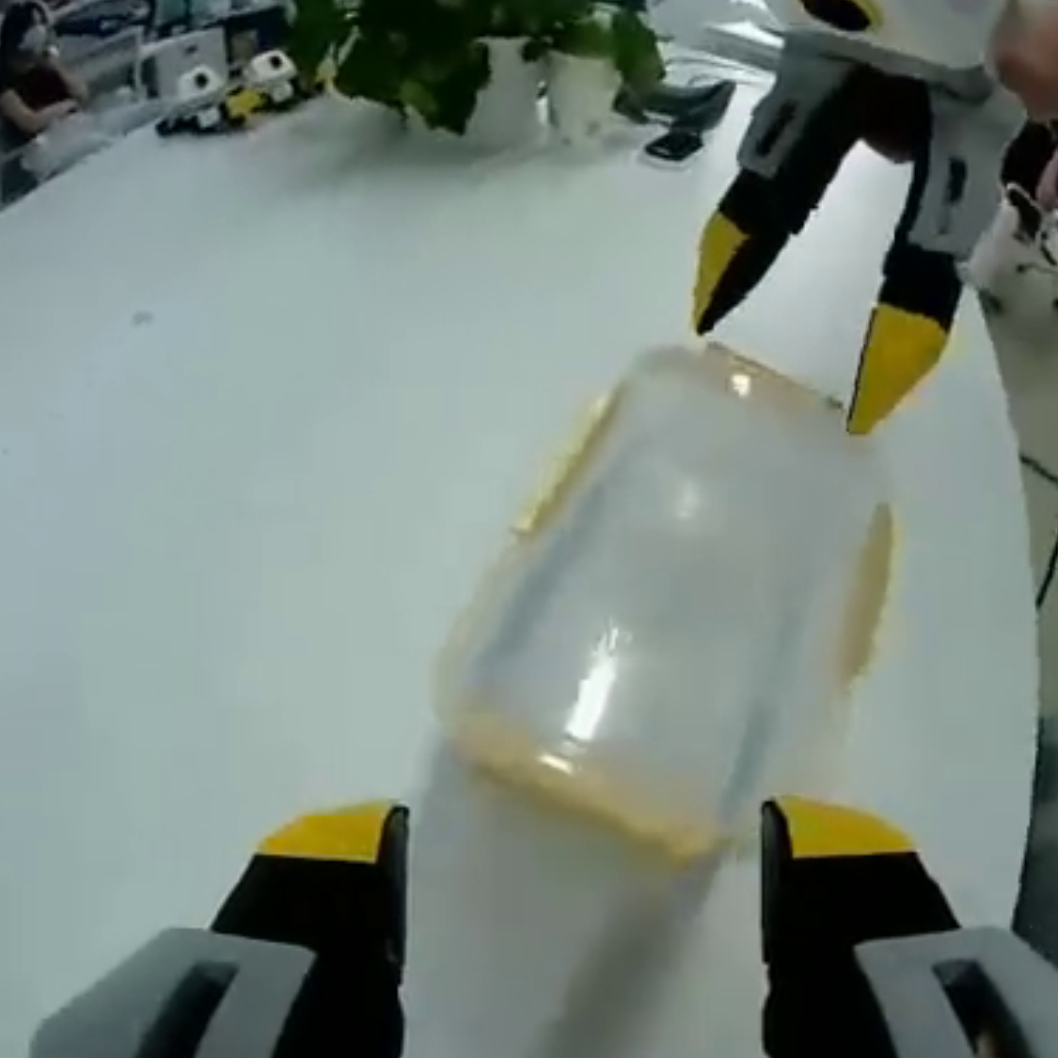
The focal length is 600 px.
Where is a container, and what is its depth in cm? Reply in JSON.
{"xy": [653, 664], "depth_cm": 23.0}
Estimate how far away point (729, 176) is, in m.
0.564
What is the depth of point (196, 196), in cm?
39.9
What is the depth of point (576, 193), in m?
0.464
